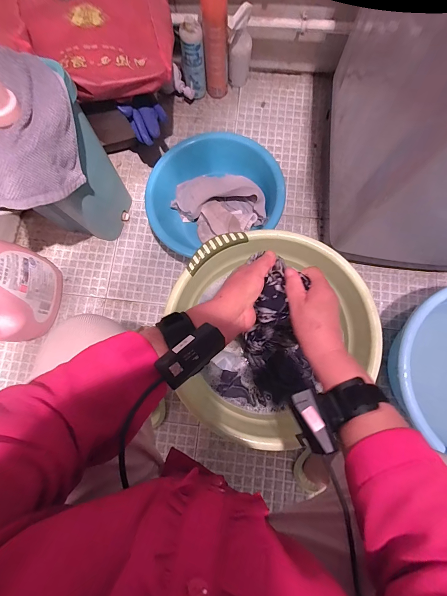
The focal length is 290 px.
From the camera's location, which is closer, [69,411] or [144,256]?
[69,411]

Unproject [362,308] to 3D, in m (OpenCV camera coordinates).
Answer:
(0.290, 0.022, 0.608)

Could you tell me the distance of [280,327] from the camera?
1.543 feet

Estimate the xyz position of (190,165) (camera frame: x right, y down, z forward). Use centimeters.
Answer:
(-8.8, -35.6, 78.3)

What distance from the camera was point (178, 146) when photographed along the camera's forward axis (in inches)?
29.44

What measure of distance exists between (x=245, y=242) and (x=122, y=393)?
44.0cm

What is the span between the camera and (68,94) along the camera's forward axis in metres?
0.477

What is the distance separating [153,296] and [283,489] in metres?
0.586

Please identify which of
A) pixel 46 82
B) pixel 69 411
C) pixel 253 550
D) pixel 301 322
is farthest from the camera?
pixel 46 82

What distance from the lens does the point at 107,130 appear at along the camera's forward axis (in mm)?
830

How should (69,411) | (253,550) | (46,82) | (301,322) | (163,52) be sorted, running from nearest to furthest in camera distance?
(253,550) < (69,411) < (301,322) < (46,82) < (163,52)

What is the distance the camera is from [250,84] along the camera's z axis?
3.013ft

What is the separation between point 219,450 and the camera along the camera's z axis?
2.372 feet

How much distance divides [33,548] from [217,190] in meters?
0.708

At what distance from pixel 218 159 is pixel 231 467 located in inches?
31.29

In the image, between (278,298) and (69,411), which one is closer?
(69,411)

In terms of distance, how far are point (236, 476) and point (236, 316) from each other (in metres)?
0.545

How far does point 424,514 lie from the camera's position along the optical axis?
0.242 metres

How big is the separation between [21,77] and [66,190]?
16.9cm

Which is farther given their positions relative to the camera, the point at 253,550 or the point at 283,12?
the point at 283,12

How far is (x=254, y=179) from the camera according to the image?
2.522 ft

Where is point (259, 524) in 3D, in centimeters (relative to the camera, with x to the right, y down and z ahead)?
(2.7, 17.4, 22.3)

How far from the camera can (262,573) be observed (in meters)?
0.186
